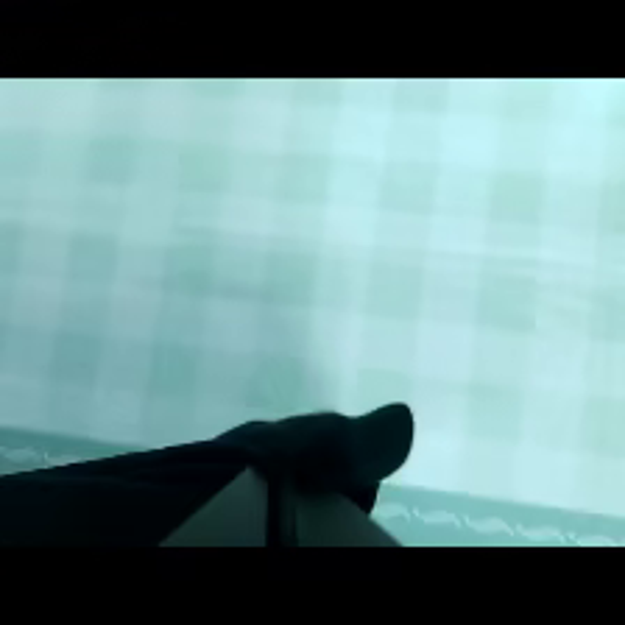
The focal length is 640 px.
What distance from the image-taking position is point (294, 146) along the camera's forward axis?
0.524 meters

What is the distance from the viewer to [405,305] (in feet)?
1.607

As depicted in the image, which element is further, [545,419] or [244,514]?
[545,419]

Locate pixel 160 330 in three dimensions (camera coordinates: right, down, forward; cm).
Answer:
(-8.8, -1.3, 50.5)

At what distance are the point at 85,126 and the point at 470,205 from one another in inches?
12.76

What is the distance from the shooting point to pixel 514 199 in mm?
492

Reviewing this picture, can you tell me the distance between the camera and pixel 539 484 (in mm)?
463

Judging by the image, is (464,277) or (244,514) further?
(464,277)

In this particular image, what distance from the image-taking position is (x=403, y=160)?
0.507m

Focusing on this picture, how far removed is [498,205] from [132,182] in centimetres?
29.3

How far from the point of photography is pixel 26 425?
50.5 centimetres

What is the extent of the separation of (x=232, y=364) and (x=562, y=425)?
247 millimetres

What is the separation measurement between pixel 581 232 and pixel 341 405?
0.223 meters

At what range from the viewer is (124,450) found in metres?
0.491

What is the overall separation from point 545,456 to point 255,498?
0.371 m

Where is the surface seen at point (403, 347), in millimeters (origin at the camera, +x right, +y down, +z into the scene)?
(100, 0, 485)

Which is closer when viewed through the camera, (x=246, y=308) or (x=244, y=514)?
(x=244, y=514)

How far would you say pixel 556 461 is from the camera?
46.4cm

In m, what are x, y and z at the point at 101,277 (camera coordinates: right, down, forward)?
(-0.137, -0.056, 0.515)

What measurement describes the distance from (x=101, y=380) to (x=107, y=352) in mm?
22

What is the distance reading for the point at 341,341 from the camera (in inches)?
19.31
